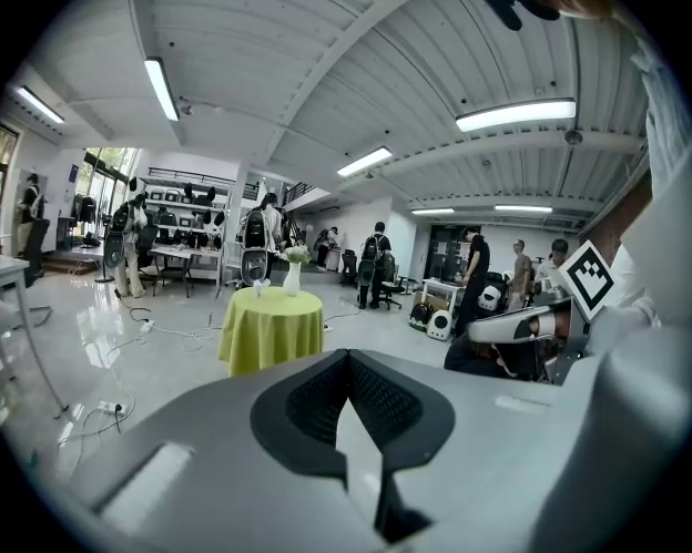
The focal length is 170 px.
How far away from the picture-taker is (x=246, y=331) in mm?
691

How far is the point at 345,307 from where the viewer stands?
3029mm

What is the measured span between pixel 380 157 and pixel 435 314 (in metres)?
2.372

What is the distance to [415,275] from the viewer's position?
5.468m

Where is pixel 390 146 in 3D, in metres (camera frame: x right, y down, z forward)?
(0.752, -2.162, 2.316)

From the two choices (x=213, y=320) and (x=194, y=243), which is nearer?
(x=213, y=320)

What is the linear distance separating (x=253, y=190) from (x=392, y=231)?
750.3 centimetres

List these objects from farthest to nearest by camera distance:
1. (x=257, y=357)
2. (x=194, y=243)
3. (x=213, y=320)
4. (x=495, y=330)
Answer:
(x=194, y=243), (x=213, y=320), (x=257, y=357), (x=495, y=330)

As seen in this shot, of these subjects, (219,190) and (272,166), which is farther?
(272,166)

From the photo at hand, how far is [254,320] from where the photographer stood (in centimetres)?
68.2

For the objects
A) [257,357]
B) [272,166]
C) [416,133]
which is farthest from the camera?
[272,166]

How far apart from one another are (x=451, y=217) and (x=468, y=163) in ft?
9.166

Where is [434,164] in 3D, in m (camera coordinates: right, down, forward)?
(1.627, -2.056, 2.521)

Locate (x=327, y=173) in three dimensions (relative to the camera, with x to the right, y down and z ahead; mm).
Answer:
(-449, -2535, 3700)

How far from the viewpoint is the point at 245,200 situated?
24.133 ft

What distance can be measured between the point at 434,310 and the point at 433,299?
17.6cm

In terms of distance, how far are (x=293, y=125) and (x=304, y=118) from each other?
29.1 centimetres

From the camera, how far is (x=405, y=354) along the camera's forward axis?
67.97 inches

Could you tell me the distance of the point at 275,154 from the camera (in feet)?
9.665

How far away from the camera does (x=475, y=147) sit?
1.593 metres

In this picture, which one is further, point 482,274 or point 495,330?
point 482,274

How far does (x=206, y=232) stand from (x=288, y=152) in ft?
7.371

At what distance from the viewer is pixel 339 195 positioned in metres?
4.506
